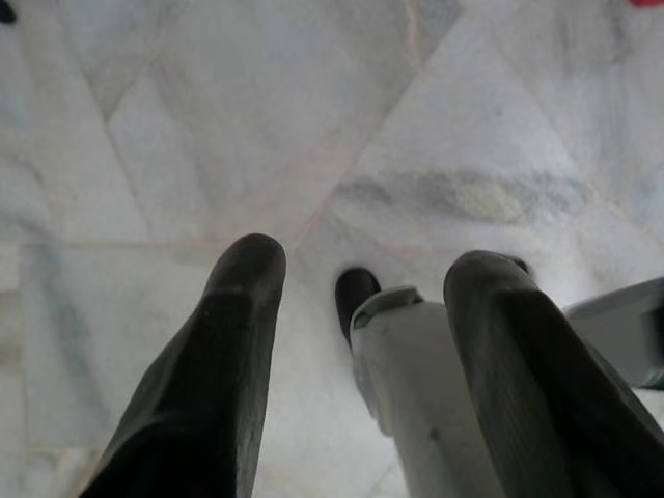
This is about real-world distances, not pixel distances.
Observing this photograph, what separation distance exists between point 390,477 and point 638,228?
0.547 metres

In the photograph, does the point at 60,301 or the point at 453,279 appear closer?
the point at 453,279

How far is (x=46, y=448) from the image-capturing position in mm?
654

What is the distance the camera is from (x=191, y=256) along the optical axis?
638 millimetres

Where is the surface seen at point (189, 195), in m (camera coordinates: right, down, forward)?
(-0.217, -0.080, 0.631)

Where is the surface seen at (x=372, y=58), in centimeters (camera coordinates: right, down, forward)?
(5.6, -28.1, 62.2)

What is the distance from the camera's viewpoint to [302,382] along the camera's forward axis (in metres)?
0.647

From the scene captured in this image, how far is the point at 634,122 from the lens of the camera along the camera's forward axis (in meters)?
0.643

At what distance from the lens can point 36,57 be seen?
611mm

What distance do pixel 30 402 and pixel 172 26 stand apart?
1.983ft

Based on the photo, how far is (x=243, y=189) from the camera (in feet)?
2.073

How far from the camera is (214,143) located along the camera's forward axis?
62.7 centimetres

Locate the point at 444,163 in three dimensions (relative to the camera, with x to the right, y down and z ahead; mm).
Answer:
(164, -129, 635)

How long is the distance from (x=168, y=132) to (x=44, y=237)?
0.800 feet

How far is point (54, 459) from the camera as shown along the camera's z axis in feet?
2.152

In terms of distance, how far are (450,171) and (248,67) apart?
1.103 feet

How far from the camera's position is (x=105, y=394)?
651 mm

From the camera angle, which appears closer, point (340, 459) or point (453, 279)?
point (453, 279)

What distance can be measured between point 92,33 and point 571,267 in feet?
2.602

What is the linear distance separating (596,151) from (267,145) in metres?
0.498

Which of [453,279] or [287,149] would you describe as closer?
[453,279]
